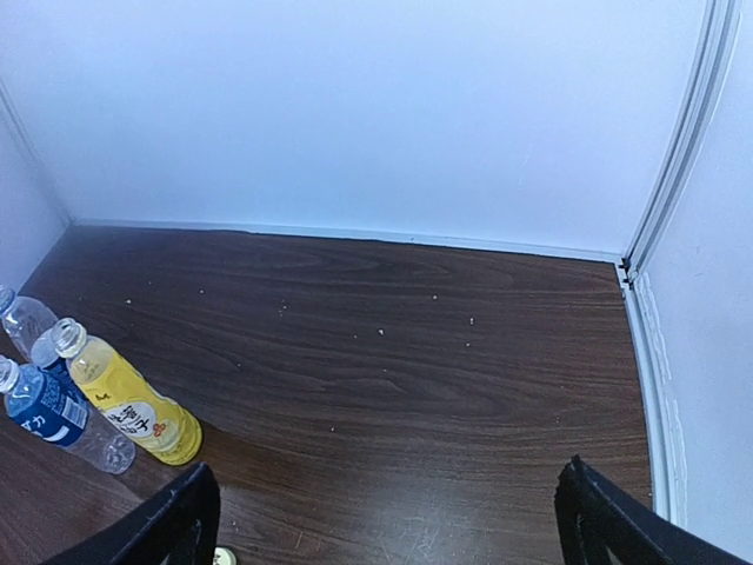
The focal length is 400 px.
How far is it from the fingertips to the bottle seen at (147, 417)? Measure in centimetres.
roughly 31.9 cm
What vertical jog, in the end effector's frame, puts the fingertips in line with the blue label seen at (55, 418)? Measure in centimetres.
down by 14.0 cm
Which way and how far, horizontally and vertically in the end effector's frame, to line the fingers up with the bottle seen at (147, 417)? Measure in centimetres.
left by 22.0 cm, down by 15.5 cm
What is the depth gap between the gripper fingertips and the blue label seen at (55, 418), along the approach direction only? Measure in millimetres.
roughly 133 mm
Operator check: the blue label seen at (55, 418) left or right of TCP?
left
